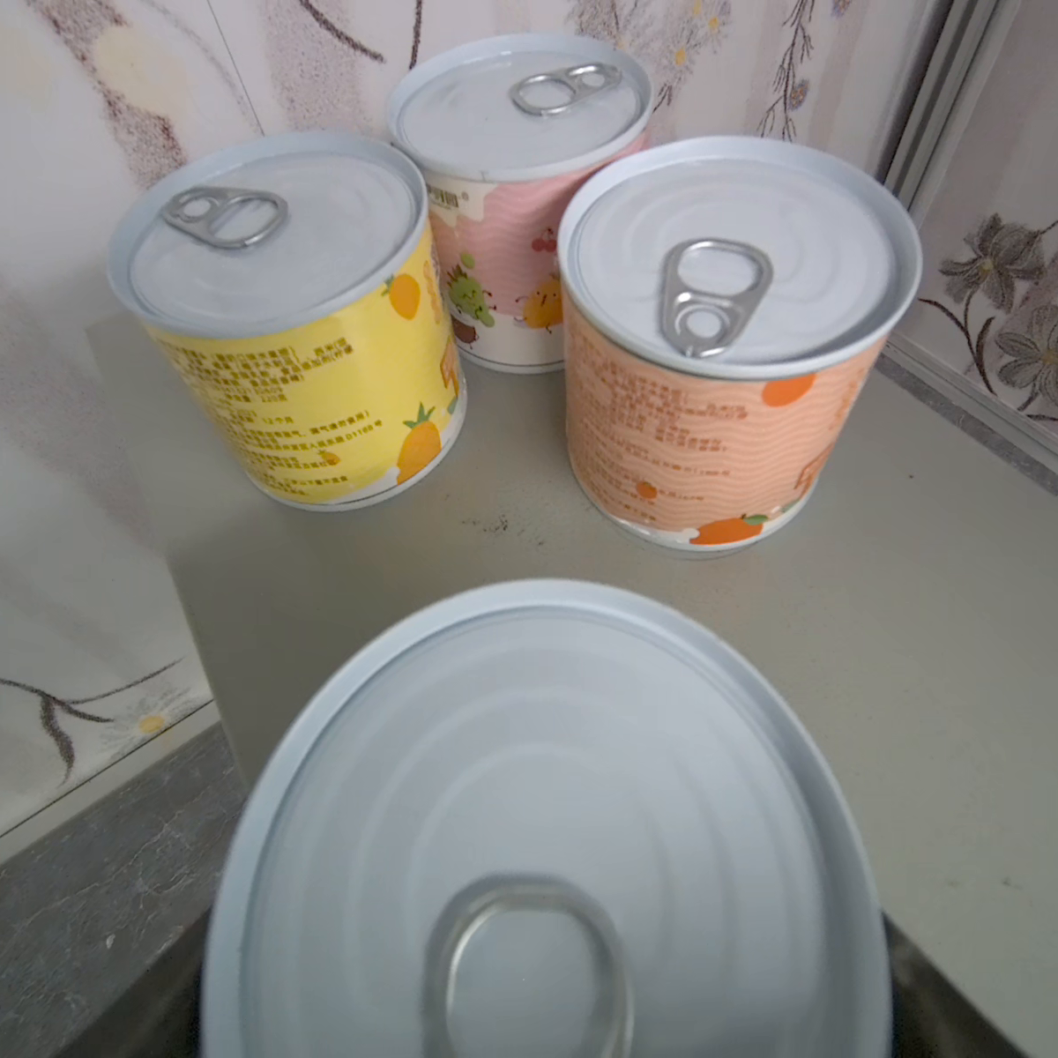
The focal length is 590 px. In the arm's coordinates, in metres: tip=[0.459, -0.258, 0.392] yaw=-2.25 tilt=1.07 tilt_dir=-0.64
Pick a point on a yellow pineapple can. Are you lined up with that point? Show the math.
Yellow pineapple can: at (269, 255)
Spot straight below the gripper: (550, 884)
Error right in the picture ~ -0.061 m
Error up in the picture ~ 0.115 m
Picture right, in the arm's axes = (cos(yaw), sin(yaw)) = (cos(-2.25), sin(-2.25)) = (-0.628, -0.778)
Picture up, in the arm's axes = (-sin(yaw), cos(yaw)) = (0.778, -0.628)
Move = error right * picture right + error up * picture up = -0.061 * (-0.628, -0.778) + 0.115 * (0.778, -0.628) = (0.128, -0.025) m
New position = tip + move = (0.459, -0.258) + (0.128, -0.025) = (0.587, -0.283) m
Distance to move = sqrt(0.128**2 + (-0.025)**2) = 0.130 m
Lined up (within 0.02 m)? 0.130 >= 0.02, so no
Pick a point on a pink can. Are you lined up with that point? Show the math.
Pink can: at (739, 251)
Spot straight below the gripper: (550, 884)
Error right in the picture ~ 0.045 m
Error up in the picture ~ 0.105 m
Picture right, in the arm's axes = (cos(yaw), sin(yaw)) = (cos(-2.25), sin(-2.25)) = (-0.628, -0.778)
Picture up, in the arm's axes = (-sin(yaw), cos(yaw)) = (0.778, -0.628)
Move = error right * picture right + error up * picture up = 0.045 * (-0.628, -0.778) + 0.105 * (0.778, -0.628) = (0.053, -0.101) m
New position = tip + move = (0.459, -0.258) + (0.053, -0.101) = (0.512, -0.359) m
Distance to move = sqrt(0.053**2 + (-0.101)**2) = 0.114 m
Lined up (within 0.02 m)? 0.114 >= 0.02, so no
